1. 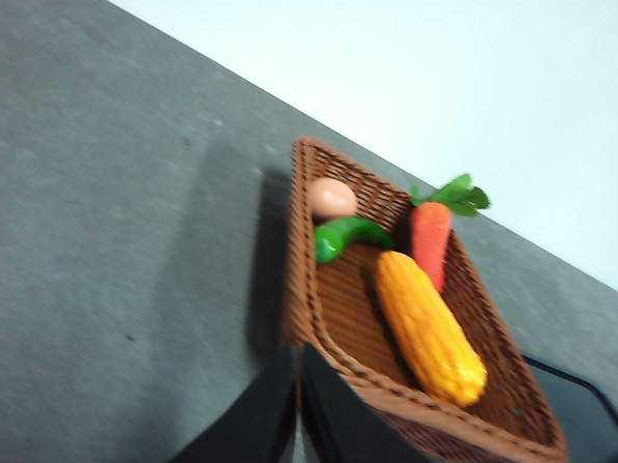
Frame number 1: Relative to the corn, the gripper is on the left.
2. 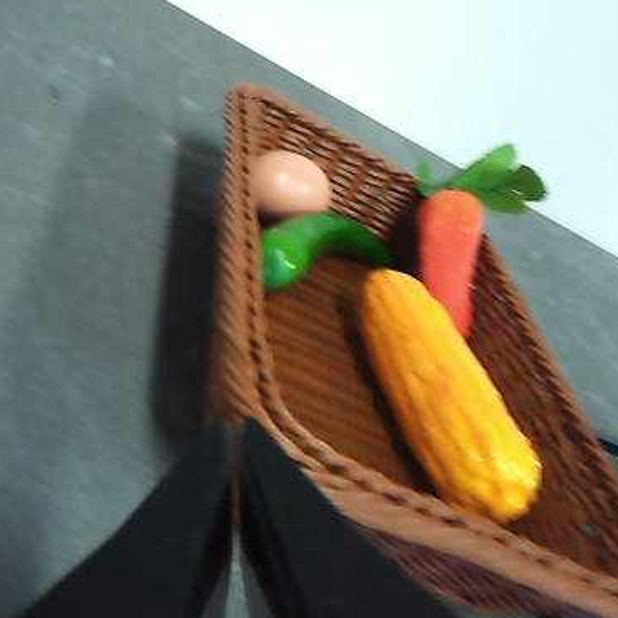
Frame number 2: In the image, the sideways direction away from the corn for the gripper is left.
